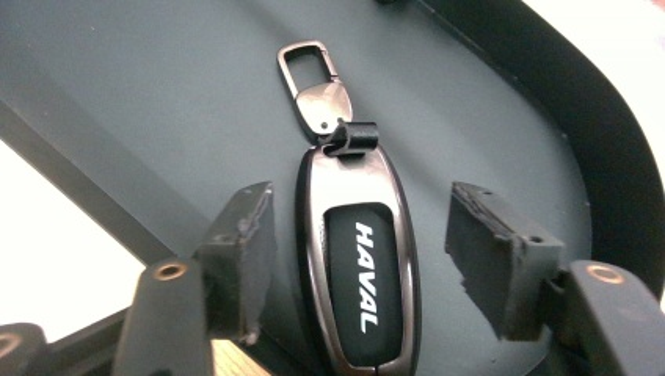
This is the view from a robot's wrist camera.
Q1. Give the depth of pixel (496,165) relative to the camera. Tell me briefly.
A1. 15 centimetres, roughly.

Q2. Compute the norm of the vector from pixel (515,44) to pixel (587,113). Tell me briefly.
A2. Around 4 centimetres, point to point.

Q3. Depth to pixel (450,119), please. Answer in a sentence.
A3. It's roughly 15 centimetres from the lens.

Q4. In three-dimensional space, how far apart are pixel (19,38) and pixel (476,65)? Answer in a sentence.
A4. It's about 19 centimetres.

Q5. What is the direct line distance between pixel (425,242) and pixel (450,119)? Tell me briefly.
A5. Somewhere around 5 centimetres.

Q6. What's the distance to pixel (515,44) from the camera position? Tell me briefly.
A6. Maybe 14 centimetres.

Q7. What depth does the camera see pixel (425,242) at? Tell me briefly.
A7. 14 centimetres.

